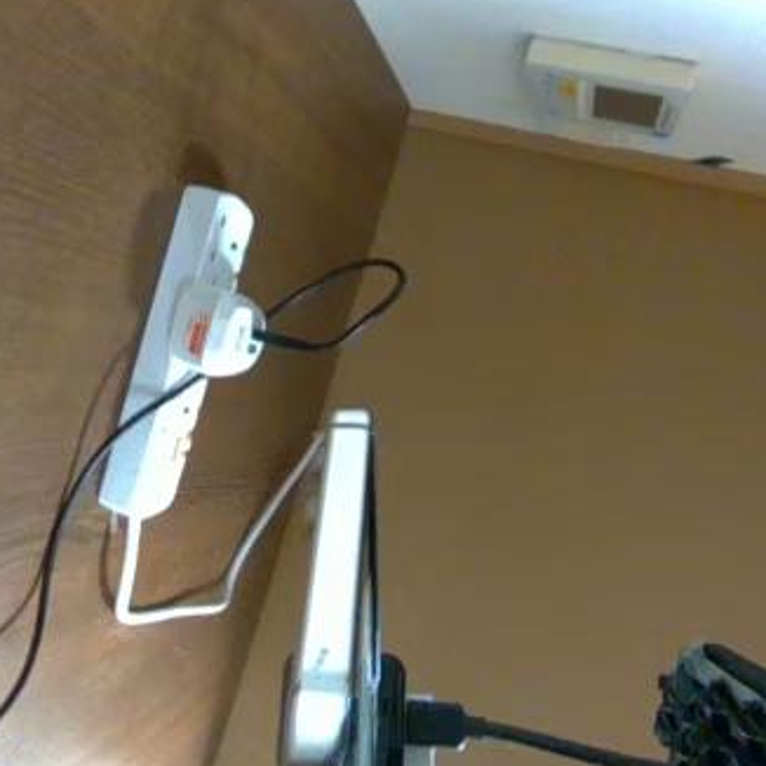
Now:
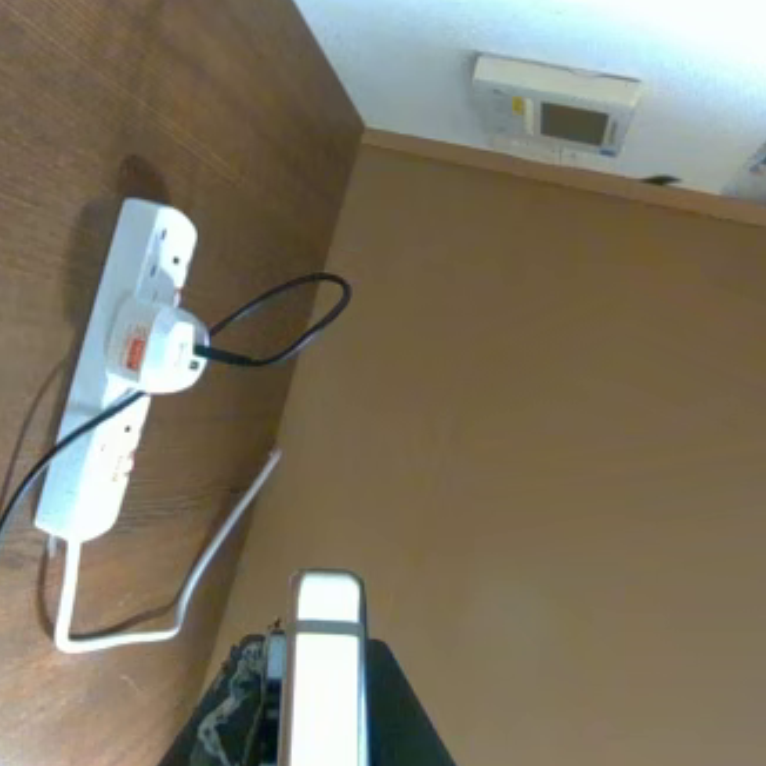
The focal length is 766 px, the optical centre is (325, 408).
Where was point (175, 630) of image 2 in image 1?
[222, 605]
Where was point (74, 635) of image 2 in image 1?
[132, 607]
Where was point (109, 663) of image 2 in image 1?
[163, 635]
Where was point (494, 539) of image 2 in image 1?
[537, 520]
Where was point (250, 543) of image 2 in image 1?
[295, 521]
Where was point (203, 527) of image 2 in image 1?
[250, 507]
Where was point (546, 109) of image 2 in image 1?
[599, 91]
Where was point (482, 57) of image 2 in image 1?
[536, 40]
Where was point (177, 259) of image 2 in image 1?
[235, 245]
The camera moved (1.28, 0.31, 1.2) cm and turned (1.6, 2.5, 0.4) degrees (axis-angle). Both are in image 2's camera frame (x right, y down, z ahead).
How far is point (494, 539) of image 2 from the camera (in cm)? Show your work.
Match in image 1: (537, 520)
Lens distortion: small
Without the rotation = (537, 520) rotated by (-1.6, -2.5, -0.4) degrees = (503, 539)
Shift in x = 503 − 494 = 9 px, too small to triangulate
Depth ≈ 77.0 cm
